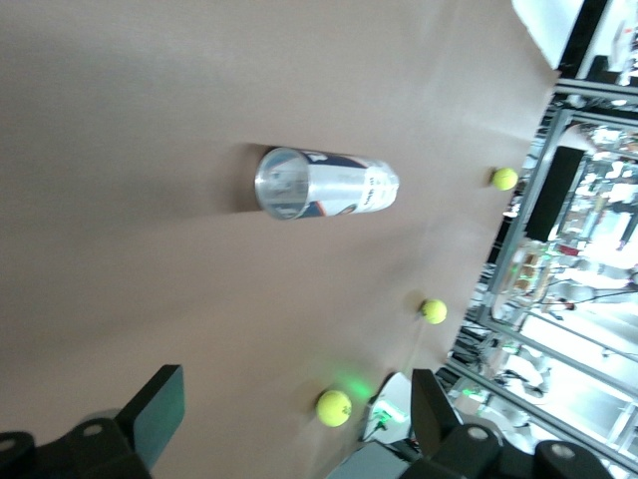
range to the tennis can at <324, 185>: 41.2 centimeters
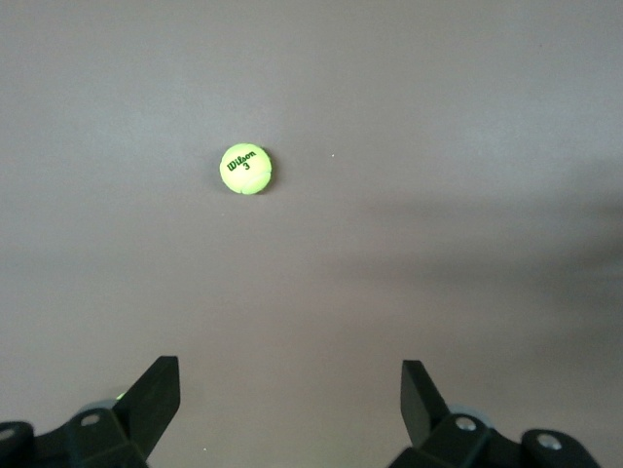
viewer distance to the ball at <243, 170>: 49.0 centimeters
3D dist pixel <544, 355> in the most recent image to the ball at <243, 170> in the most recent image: 55.2 centimeters
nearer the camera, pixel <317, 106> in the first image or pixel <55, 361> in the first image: pixel <55, 361> in the first image
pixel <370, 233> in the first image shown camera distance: 68.3 centimeters
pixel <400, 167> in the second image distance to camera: 54.9 centimeters
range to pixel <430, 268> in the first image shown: 103.0 centimeters
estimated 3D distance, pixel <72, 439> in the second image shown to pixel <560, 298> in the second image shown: 66.5 centimeters
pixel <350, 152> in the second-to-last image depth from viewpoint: 54.7 centimeters
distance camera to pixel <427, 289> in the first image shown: 107.5 centimeters
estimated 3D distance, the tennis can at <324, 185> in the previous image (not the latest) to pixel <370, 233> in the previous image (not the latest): 28.7 centimeters
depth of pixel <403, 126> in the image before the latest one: 63.7 centimeters
